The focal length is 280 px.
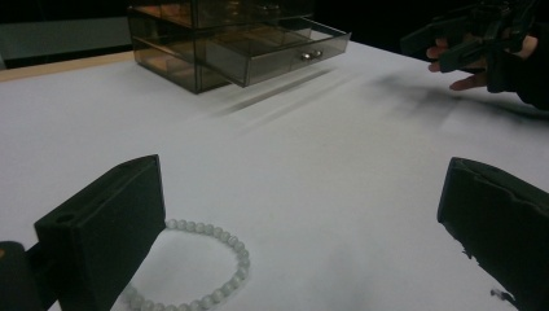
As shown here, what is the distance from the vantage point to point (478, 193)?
0.075m

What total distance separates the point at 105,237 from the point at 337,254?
0.140 metres

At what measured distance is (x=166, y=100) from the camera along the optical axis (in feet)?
1.024

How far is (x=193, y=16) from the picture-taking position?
0.285 meters

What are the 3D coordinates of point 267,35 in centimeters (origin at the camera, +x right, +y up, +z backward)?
(-1.0, 16.4, -38.2)

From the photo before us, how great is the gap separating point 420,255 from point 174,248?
15.2 centimetres

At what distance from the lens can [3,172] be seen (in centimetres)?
19.6

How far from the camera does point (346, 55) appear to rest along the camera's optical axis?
540mm

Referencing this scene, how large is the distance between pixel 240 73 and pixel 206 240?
17.3 centimetres

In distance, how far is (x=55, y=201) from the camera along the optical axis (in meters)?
0.181

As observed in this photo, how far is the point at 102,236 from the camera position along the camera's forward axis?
62 mm

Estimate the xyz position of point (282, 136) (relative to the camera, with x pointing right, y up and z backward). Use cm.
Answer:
(0.8, 1.9, -27.7)

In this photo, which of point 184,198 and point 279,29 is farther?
point 279,29

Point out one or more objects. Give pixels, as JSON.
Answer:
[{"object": "bracelet", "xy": [200, 266]}]

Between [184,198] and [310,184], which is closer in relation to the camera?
[184,198]

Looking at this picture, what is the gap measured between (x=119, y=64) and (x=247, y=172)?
0.931ft

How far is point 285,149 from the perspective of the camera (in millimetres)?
259

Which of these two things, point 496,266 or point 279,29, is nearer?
point 496,266
